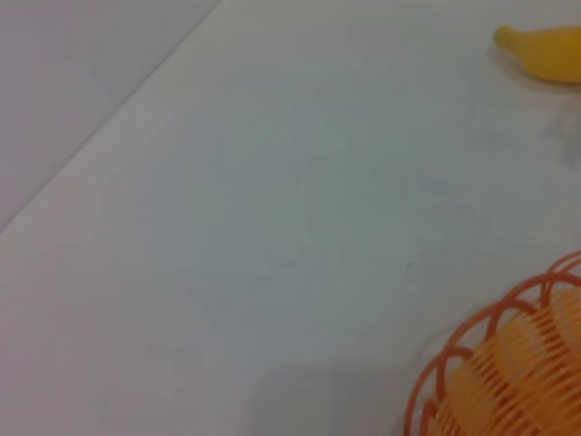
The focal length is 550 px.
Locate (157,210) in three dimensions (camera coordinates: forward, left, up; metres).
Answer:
(0.364, 0.083, 0.007)

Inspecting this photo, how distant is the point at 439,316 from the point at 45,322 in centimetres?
21.6

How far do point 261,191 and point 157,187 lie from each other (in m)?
0.076

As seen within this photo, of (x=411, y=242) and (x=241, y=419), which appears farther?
(x=411, y=242)

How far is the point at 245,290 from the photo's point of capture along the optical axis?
0.306 meters

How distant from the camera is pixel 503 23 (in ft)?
1.430

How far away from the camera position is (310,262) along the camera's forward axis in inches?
12.21

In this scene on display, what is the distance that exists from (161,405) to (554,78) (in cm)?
31.8

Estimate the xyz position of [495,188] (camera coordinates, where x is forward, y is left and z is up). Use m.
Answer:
(0.322, -0.122, 0.019)

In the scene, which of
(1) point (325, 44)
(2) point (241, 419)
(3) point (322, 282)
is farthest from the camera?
(1) point (325, 44)

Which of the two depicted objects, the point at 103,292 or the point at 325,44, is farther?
the point at 325,44

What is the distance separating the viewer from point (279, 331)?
0.930 ft

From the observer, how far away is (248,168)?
0.375 m

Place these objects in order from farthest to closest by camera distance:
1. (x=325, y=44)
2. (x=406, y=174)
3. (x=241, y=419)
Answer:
(x=325, y=44) > (x=406, y=174) > (x=241, y=419)

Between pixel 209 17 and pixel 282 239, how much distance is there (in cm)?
27.7

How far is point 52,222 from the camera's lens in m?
0.374

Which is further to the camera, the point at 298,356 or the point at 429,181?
the point at 429,181

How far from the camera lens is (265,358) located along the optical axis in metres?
0.274

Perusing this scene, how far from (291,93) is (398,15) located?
5.02 inches

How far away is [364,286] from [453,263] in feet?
0.158

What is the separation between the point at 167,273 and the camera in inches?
12.78

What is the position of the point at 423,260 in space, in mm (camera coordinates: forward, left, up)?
(297, -75, -21)

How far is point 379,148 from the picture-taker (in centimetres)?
36.4
